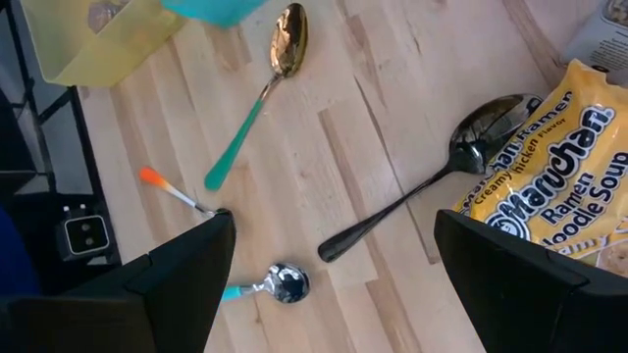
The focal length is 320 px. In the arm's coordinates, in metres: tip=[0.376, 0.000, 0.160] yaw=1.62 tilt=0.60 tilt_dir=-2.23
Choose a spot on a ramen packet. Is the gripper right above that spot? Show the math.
Ramen packet: at (549, 176)
Where the gripper would land: (420, 201)
Offset right in the picture ≈ 0.077 m
Offset up in the picture ≈ 0.018 m
Picture right, in the arm's axes = (cos(yaw), sin(yaw)) = (cos(1.62), sin(1.62)) = (-0.049, 0.999)
Picture up, in the arm's axes = (-sin(yaw), cos(yaw)) = (-0.999, -0.049)
Move = offset right × picture right + offset up × picture up = 0.077 × (-0.049, 0.999) + 0.018 × (-0.999, -0.049) = (-0.022, 0.076) m
Goal = tip + move = (0.376, 0.000) + (-0.022, 0.076) = (0.354, 0.076) m
Length of the move = √((-0.022)² + 0.076²) = 0.079 m
Lined up (within 0.02 m)? 0.079 ≥ 0.02, so no
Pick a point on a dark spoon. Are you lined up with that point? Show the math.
Dark spoon: at (432, 181)
Where the gripper would land: (420, 201)
Offset right in the picture ≈ 0.009 m
Offset up in the picture ≈ 0.016 m
Picture right, in the arm's axes = (cos(yaw), sin(yaw)) = (cos(1.62), sin(1.62)) = (-0.049, 0.999)
Picture up, in the arm's axes = (-sin(yaw), cos(yaw)) = (-0.999, -0.049)
Move = offset right × picture right + offset up × picture up = 0.009 × (-0.049, 0.999) + 0.016 × (-0.999, -0.049) = (-0.016, 0.008) m
Goal = tip + move = (0.376, 0.000) + (-0.016, 0.008) = (0.360, 0.008) m
Length of the move = √((-0.016)² + 0.008²) = 0.018 m
Lined up (within 0.02 m)? 0.018 < 0.02, so yes
